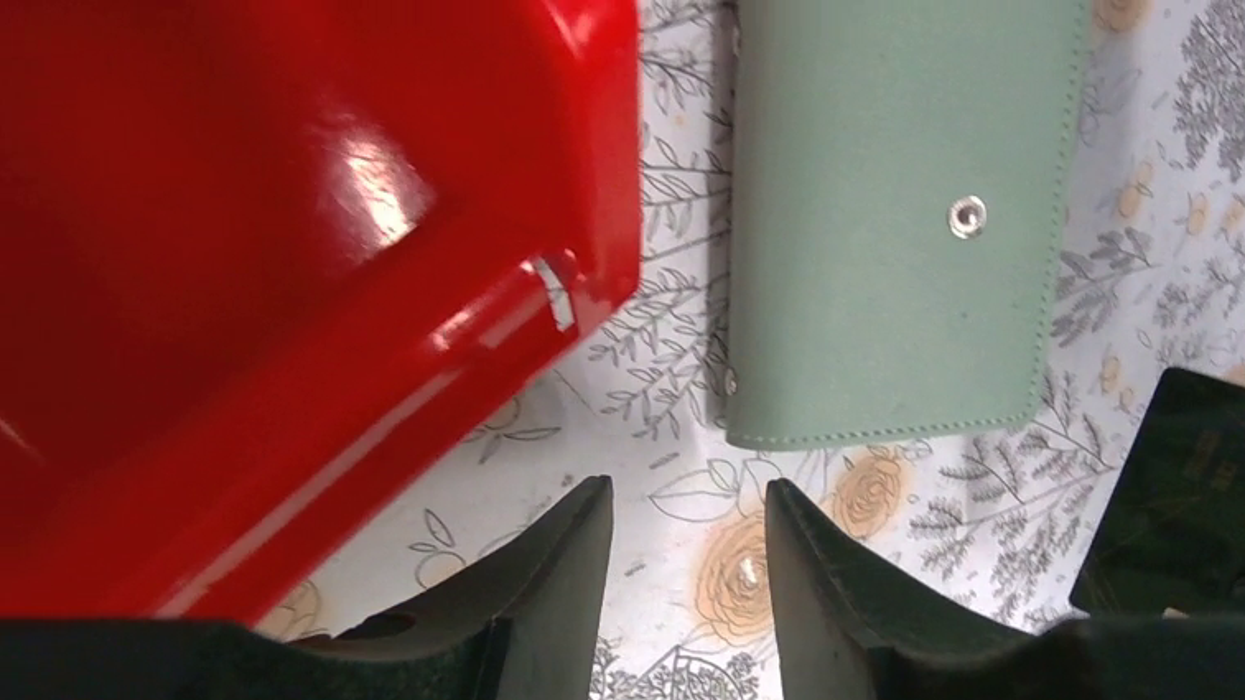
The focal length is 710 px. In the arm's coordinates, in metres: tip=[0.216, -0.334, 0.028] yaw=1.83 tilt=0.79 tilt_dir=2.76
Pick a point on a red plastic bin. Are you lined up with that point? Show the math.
Red plastic bin: at (310, 173)
Where the gripper would land if it went straight down: (641, 460)
Offset right in the picture ≈ -0.062 m
Offset up in the picture ≈ 0.063 m
Picture right, in the arm's axes = (cos(yaw), sin(yaw)) = (cos(1.83), sin(1.83)) = (-0.256, 0.967)
Picture up, in the arm's axes = (-sin(yaw), cos(yaw)) = (-0.967, -0.256)
Move = offset right × picture right + offset up × picture up = -0.062 × (-0.256, 0.967) + 0.063 × (-0.967, -0.256) = (-0.045, -0.076) m
Target = tip + move = (0.216, -0.334) + (-0.045, -0.076) = (0.171, -0.410) m
Length of the move = √((-0.045)² + (-0.076)²) = 0.088 m
Lined up (within 0.02 m)? 0.088 ≥ 0.02, so no
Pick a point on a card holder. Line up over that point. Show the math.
Card holder: at (908, 98)
Where the gripper would land if it went straight down: (641, 460)
Offset right in the picture ≈ 0.047 m
Offset up in the picture ≈ 0.080 m
Picture right, in the arm's axes = (cos(yaw), sin(yaw)) = (cos(1.83), sin(1.83)) = (-0.256, 0.967)
Picture up, in the arm's axes = (-sin(yaw), cos(yaw)) = (-0.967, -0.256)
Move = offset right × picture right + offset up × picture up = 0.047 × (-0.256, 0.967) + 0.080 × (-0.967, -0.256) = (-0.089, 0.025) m
Target = tip + move = (0.216, -0.334) + (-0.089, 0.025) = (0.127, -0.309) m
Length of the move = √((-0.089)² + 0.025²) = 0.092 m
Lined up to begin with (within 0.02 m)? 0.092 ≥ 0.02, so no
